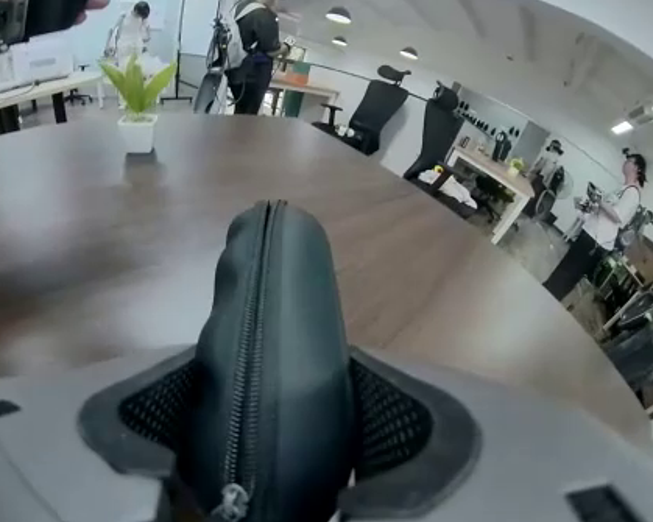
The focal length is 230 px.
Operator: what is distance of point (112, 354) to the camera
Robot: 10.6 cm
Operator: Let me check the distance from point (393, 259) to point (225, 190).
Robot: 22.1 cm
Operator: What's the camera's distance to point (393, 211)?
Robot: 37.5 cm
Operator: Length of the straight line joining point (334, 75) and point (434, 318)?
Robot: 289.6 cm
Operator: how far point (393, 211) from point (112, 354)
Robot: 38.6 cm
